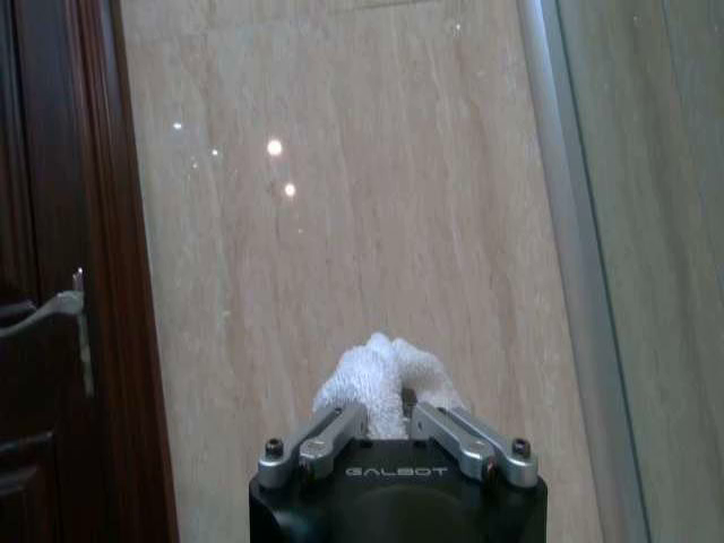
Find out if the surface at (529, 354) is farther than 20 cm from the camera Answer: Yes.
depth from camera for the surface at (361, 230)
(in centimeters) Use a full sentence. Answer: The surface at (361, 230) has a depth from the camera of 44.7 cm.
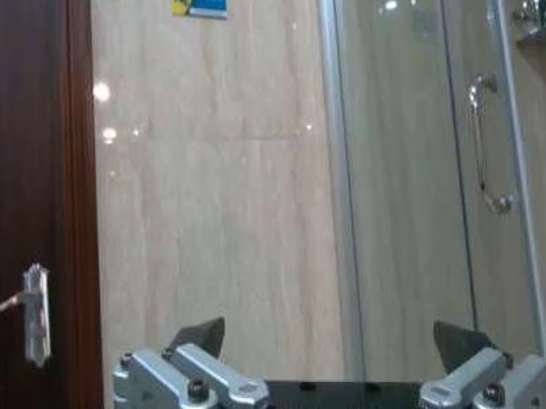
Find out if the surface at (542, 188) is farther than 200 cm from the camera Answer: No.
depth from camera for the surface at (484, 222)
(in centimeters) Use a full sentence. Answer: The surface at (484, 222) has a depth from the camera of 63.5 cm.
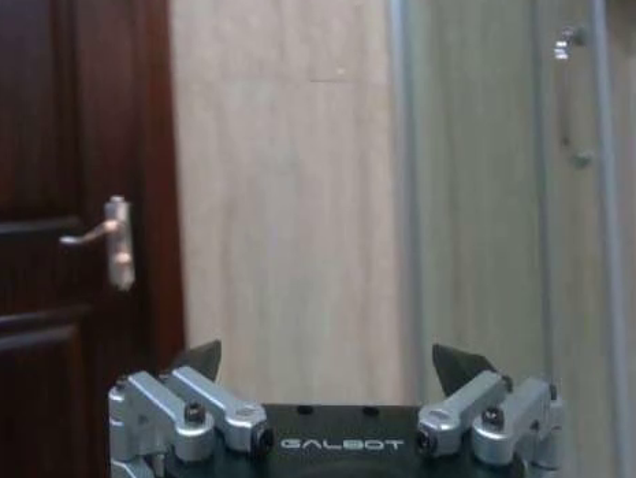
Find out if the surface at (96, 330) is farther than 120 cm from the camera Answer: No.
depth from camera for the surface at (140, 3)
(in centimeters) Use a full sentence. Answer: The surface at (140, 3) has a depth from the camera of 83.6 cm.
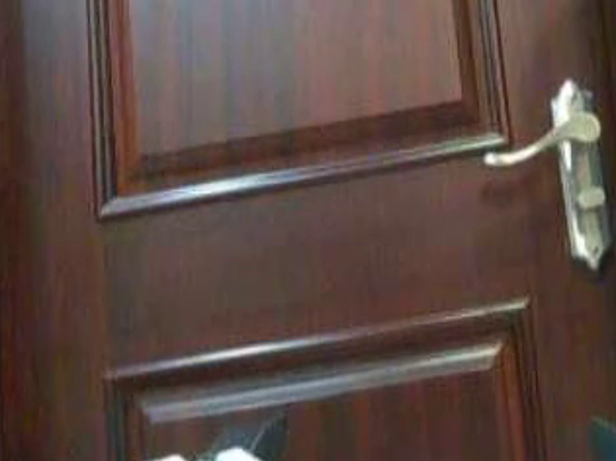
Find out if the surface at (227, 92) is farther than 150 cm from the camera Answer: No.
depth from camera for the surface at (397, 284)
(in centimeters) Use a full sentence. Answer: The surface at (397, 284) has a depth from the camera of 65.3 cm.
